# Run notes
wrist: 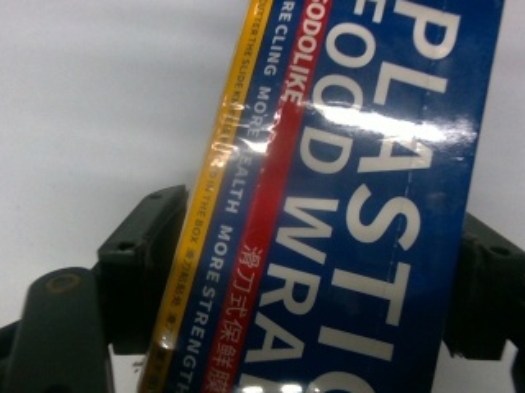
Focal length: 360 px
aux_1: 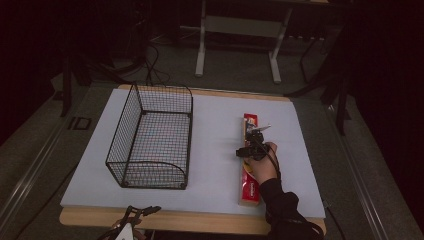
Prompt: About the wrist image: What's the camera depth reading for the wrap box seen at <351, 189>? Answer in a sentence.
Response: The wrap box seen at <351, 189> has a depth from the camera of 2.7 inches.

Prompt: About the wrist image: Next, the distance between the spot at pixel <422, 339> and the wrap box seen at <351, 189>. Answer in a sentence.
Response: The Euclidean distance from the spot at pixel <422, 339> to the wrap box seen at <351, 189> measures 1.2 inches.

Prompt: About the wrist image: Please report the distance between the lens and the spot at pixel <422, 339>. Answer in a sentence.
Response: The distance from the camera to the spot at pixel <422, 339> is 2.6 inches.

